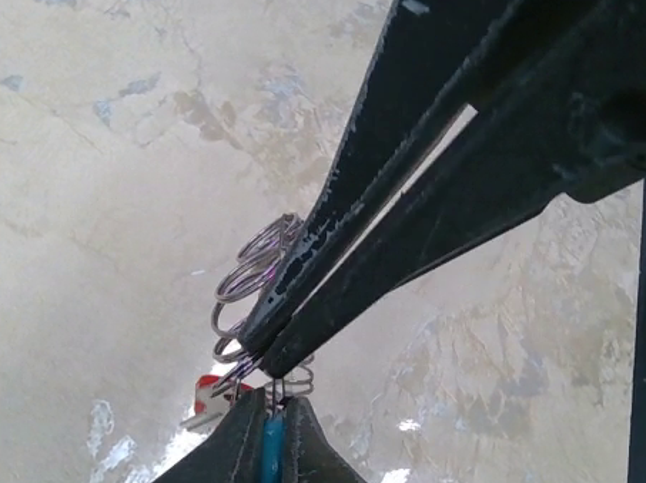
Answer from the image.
1. Please report the distance between the fingertips and the blue strip at column 274, row 430. [centimetres]
3.4cm.
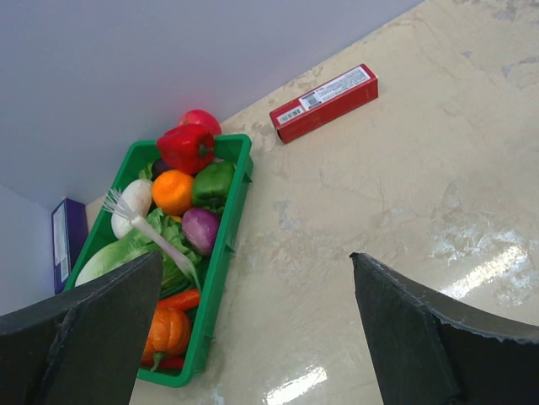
2. Please report the distance between the fingertips and the orange at column 173, row 186. [centimetres]
41.4cm.
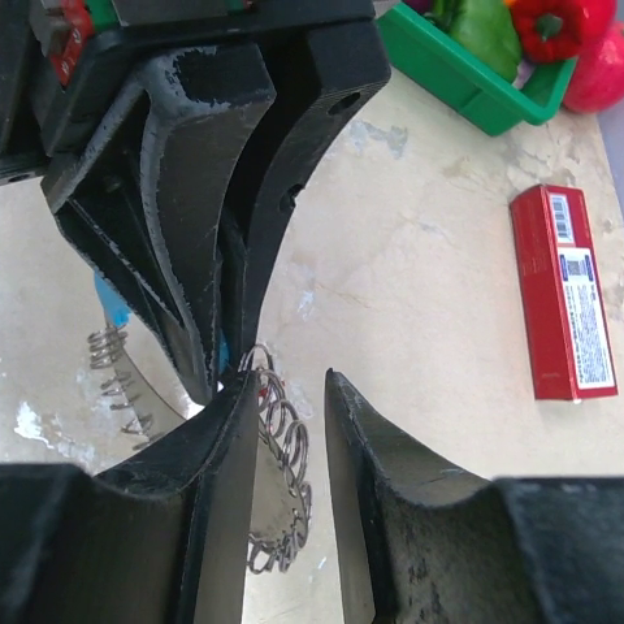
3. Please report the distance between the fingertips and the red box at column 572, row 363. [centimetres]
35.4cm.
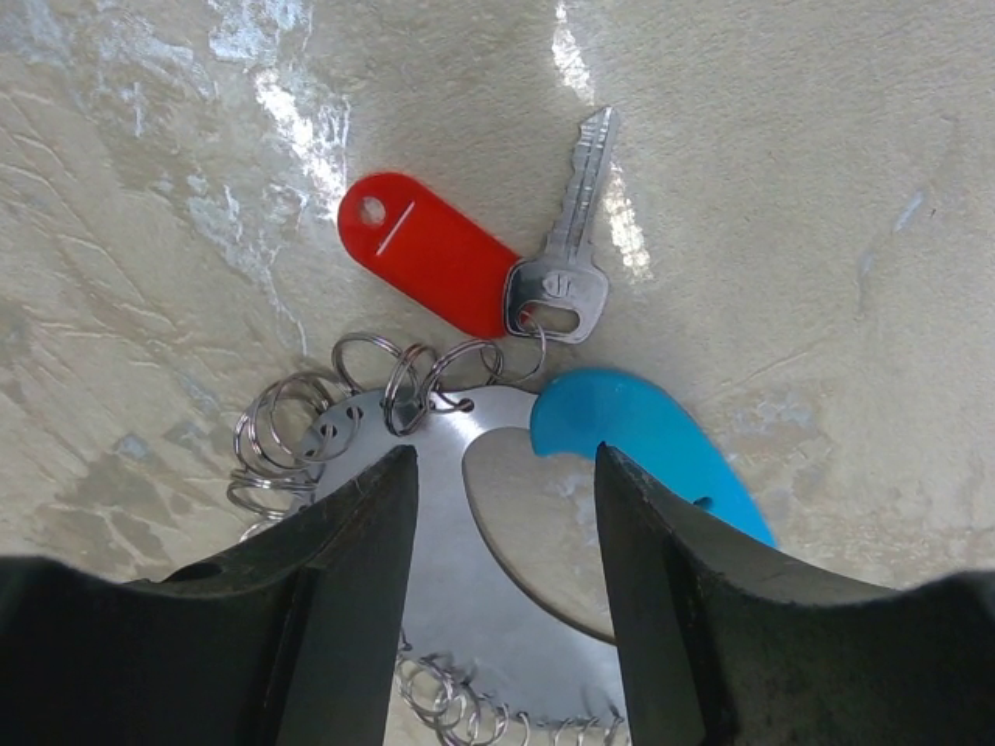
4. Please report the distance between the fingertips and the red-tagged key. [centimetres]
5.6cm.
